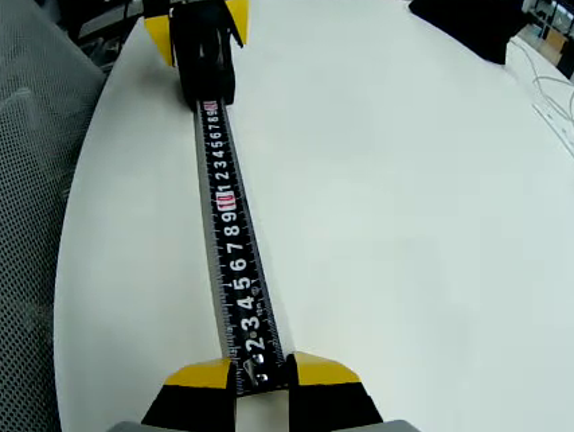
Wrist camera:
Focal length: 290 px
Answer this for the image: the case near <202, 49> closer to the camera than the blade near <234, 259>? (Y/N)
N
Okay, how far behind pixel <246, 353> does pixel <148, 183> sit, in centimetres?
6.7 centimeters
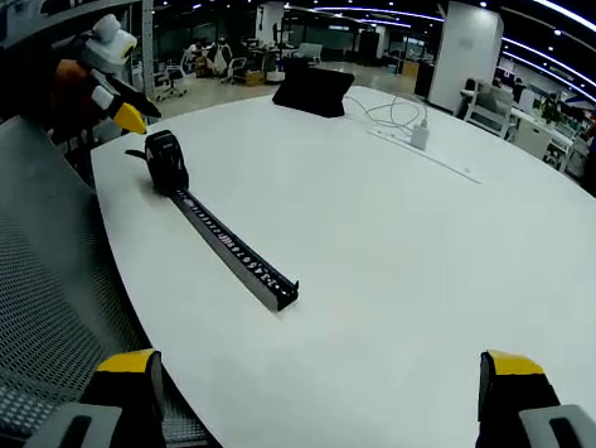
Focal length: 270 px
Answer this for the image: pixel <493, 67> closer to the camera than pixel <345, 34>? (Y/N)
Y
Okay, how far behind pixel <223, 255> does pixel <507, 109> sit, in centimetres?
170.4 centimeters
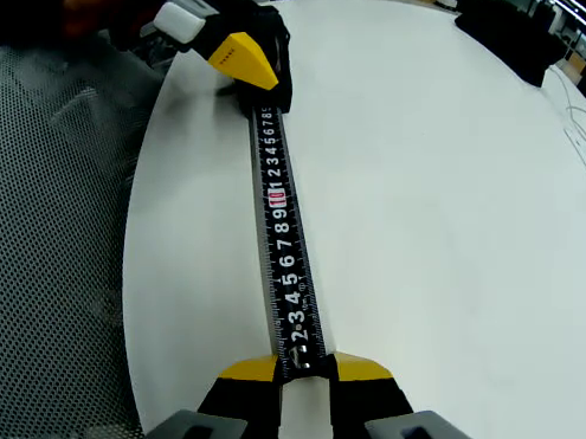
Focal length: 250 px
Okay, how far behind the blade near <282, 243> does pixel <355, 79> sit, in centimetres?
8.7 centimeters
